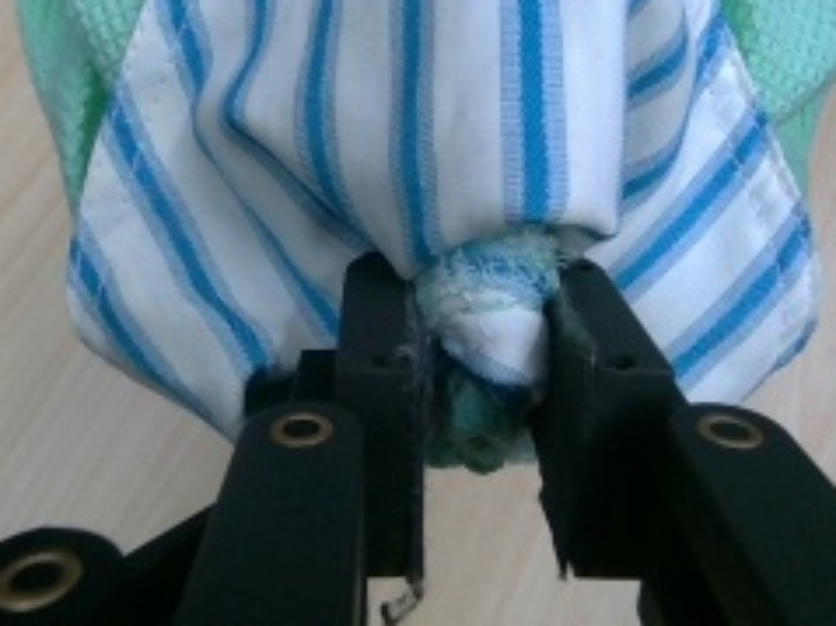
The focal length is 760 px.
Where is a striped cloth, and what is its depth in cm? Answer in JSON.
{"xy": [431, 82], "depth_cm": 8.6}
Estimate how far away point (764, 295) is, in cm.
10.4
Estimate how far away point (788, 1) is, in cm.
10.9
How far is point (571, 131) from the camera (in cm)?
8.5
